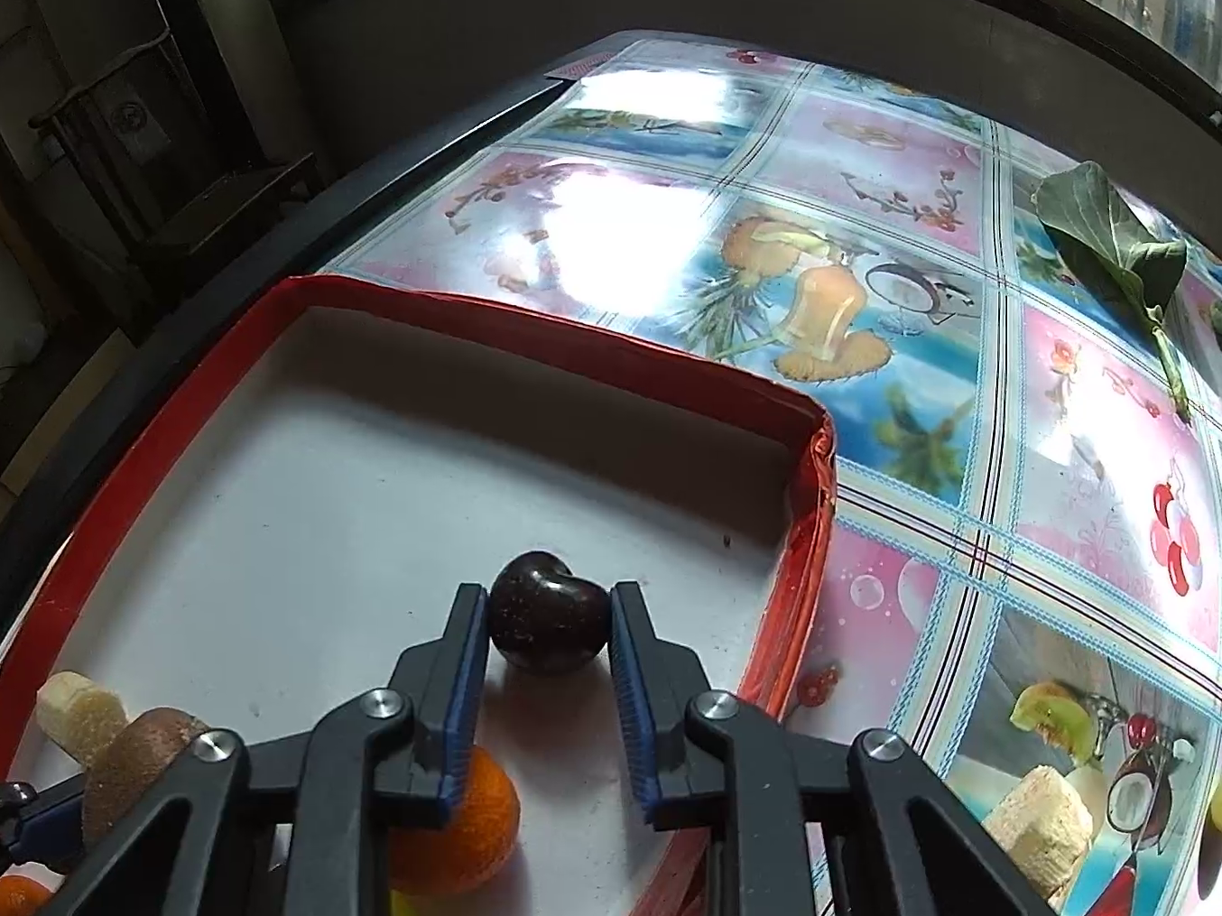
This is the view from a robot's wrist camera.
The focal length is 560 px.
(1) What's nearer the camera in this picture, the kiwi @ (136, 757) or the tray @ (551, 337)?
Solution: Out of the kiwi @ (136, 757) and the tray @ (551, 337), closest to the camera is the kiwi.
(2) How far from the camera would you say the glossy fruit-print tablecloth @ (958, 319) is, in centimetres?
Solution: The range from the camera to the glossy fruit-print tablecloth @ (958, 319) is 16.6 cm.
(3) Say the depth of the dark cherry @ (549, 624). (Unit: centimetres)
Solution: The depth of the dark cherry @ (549, 624) is 10.5 cm.
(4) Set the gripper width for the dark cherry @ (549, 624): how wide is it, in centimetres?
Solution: The true width of the dark cherry @ (549, 624) is 2.6 cm.
